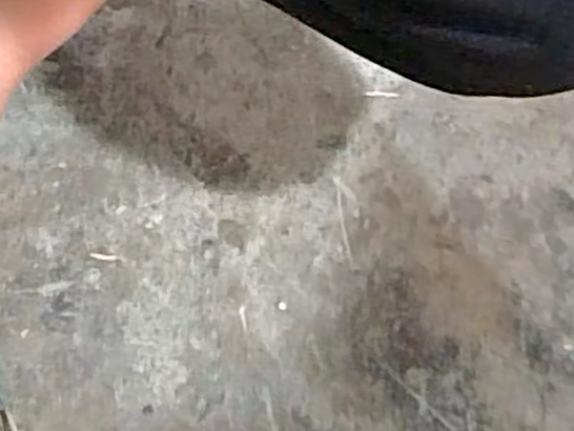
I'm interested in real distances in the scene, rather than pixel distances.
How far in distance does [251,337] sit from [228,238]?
6.5 cm

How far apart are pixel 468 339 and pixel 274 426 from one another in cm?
12.8

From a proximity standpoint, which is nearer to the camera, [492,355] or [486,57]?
[486,57]

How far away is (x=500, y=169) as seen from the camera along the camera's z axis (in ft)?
1.806

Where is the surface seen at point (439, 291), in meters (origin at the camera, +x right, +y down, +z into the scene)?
(0.091, 0.046, 0.503)

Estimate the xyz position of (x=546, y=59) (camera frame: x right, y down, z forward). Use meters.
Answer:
(0.101, -0.062, 0.329)

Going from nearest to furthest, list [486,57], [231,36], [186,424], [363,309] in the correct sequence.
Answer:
1. [486,57]
2. [186,424]
3. [363,309]
4. [231,36]

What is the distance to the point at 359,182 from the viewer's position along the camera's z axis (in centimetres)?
52.6

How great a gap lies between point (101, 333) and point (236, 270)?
9.1 cm

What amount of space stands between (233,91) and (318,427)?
0.226 meters

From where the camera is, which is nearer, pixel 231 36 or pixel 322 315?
pixel 322 315

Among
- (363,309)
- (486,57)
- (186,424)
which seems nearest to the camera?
(486,57)

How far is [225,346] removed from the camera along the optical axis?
0.466 metres

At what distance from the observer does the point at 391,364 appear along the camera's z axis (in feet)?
1.568

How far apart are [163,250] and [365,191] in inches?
5.41

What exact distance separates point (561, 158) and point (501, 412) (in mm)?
182

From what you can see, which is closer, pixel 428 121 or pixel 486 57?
pixel 486 57

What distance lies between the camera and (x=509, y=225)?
533 mm

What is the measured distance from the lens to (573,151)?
0.567 metres

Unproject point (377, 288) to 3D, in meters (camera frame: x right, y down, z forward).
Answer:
(0.054, 0.044, 0.497)

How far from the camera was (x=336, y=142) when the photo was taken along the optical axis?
536 mm

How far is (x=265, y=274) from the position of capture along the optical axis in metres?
0.489

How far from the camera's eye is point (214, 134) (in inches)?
20.61
